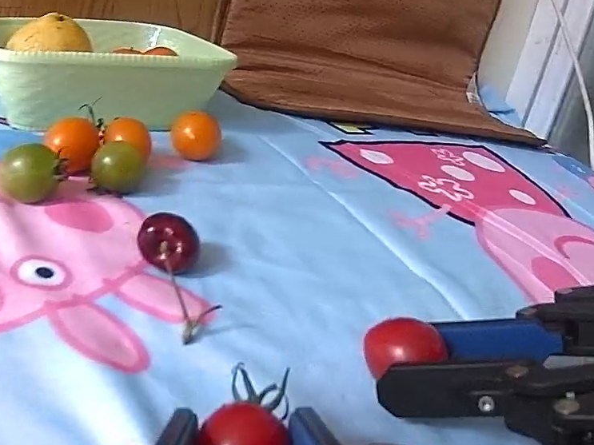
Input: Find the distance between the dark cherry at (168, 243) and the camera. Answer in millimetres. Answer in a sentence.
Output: The camera sees the dark cherry at (168, 243) at a depth of 238 millimetres.
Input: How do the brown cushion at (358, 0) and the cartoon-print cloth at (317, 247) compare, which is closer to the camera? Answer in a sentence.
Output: Of the two, the brown cushion at (358, 0) and the cartoon-print cloth at (317, 247), the one nearest the camera is the cartoon-print cloth.
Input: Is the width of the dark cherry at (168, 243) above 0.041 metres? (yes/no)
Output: No.
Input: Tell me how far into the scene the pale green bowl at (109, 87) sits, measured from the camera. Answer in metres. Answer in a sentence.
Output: The range from the camera to the pale green bowl at (109, 87) is 0.346 metres.
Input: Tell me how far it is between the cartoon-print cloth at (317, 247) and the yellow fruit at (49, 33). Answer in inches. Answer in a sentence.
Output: The 3D distance between the cartoon-print cloth at (317, 247) and the yellow fruit at (49, 33) comes to 9.6 inches.
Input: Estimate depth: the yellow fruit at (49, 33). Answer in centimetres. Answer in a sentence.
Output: The yellow fruit at (49, 33) sits 36.8 centimetres from the camera.
